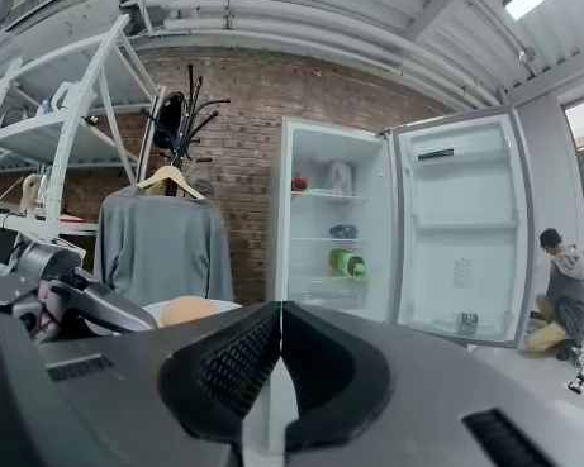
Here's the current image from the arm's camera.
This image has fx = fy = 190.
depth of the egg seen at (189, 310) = 16.9cm.
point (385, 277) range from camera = 77.4cm.
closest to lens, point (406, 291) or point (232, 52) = Point (406, 291).
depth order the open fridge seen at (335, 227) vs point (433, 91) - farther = Point (433, 91).
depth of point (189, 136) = 69.3cm.
